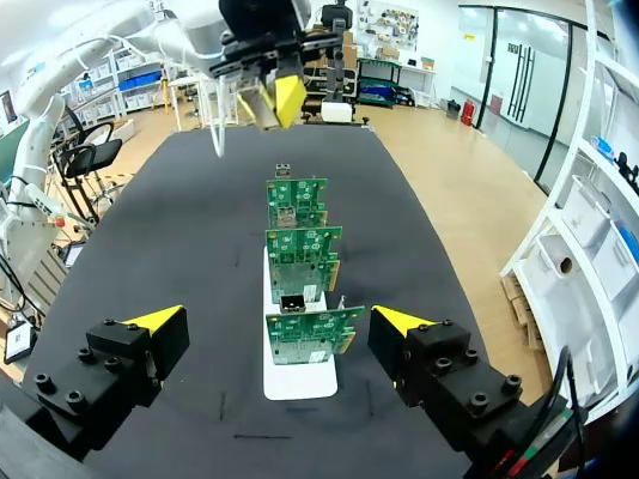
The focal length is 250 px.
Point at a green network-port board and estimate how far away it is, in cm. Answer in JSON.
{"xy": [292, 199], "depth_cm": 27.5}
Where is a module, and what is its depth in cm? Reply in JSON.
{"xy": [305, 265], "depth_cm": 23.9}
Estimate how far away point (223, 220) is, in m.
0.440
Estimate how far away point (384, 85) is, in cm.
330.9
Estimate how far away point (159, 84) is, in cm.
349.8
